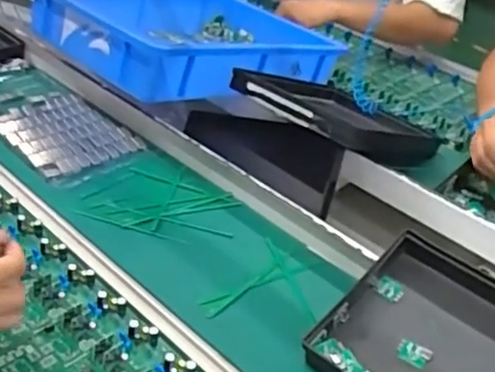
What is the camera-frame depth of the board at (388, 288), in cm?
60.0
